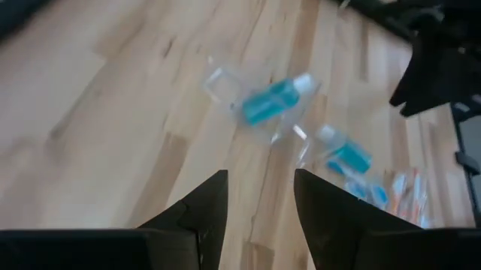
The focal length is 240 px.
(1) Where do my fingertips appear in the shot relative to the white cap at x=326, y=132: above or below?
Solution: below
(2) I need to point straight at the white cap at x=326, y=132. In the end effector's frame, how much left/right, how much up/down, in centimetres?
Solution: 12.0 to the right, 6.6 down
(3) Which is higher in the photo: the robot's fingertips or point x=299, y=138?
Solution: point x=299, y=138
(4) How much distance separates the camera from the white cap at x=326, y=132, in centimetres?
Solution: 37.6
